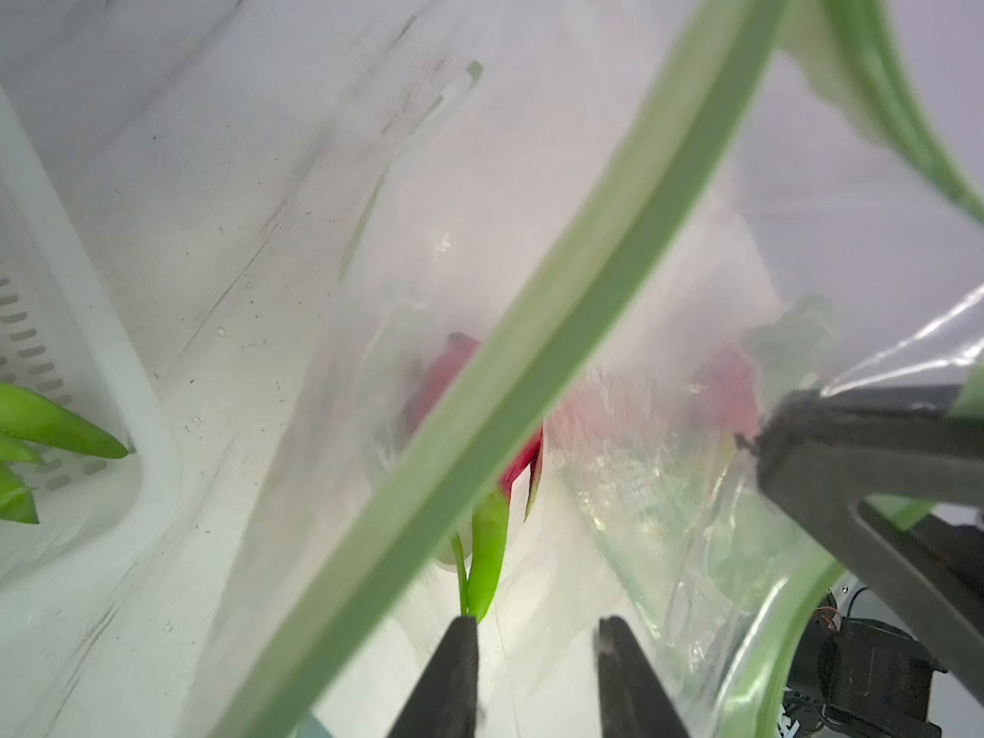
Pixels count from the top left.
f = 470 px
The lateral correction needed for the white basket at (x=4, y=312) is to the left.
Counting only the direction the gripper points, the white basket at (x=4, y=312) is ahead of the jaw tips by 18 cm.
